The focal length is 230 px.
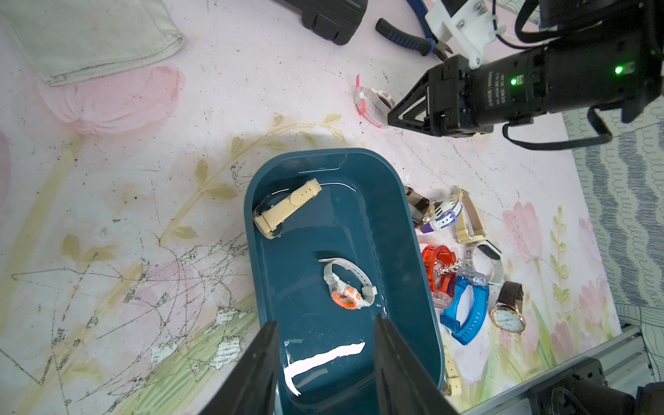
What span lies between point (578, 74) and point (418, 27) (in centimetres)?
31.7

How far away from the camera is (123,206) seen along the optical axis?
20.8 cm

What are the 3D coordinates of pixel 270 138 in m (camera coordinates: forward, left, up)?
(0.272, 0.067, 0.069)

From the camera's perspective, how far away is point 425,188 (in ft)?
1.152

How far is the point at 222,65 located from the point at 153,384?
298mm

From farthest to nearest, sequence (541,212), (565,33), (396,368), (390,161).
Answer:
(541,212) → (390,161) → (565,33) → (396,368)

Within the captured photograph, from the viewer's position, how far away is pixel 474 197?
0.388 m

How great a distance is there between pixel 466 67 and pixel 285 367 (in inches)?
12.99

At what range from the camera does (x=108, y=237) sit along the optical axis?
0.655 ft

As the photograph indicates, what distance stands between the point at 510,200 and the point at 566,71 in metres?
0.298

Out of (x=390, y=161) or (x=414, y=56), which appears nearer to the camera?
(x=390, y=161)

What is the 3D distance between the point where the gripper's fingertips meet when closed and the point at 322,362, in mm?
182

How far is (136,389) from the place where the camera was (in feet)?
0.616

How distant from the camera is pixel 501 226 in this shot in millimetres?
401

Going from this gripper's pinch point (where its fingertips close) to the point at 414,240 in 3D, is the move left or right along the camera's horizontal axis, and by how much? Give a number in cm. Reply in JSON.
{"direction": "right", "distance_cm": 9.2}

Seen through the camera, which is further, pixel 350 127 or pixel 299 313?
pixel 350 127

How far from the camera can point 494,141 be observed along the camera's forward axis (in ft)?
1.438

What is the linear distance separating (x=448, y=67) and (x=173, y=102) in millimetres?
279

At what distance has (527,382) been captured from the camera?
35.3cm

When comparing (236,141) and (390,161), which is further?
(390,161)

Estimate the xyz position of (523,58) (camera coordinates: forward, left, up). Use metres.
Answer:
(0.203, -0.172, 0.117)

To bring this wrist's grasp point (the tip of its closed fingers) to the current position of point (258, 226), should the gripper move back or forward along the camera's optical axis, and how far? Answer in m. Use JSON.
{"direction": "forward", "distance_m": 0.129}

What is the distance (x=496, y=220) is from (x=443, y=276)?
17.0 centimetres

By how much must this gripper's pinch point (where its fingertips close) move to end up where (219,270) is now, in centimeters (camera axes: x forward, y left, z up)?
(13.1, 10.5, -1.2)

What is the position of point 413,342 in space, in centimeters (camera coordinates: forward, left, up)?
(25.2, -9.4, -14.2)

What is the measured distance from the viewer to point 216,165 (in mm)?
244

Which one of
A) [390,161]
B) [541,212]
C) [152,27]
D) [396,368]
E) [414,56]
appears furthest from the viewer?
[541,212]
